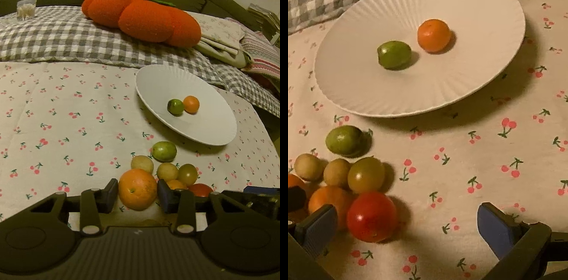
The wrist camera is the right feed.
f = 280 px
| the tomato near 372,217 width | 3.8 cm |
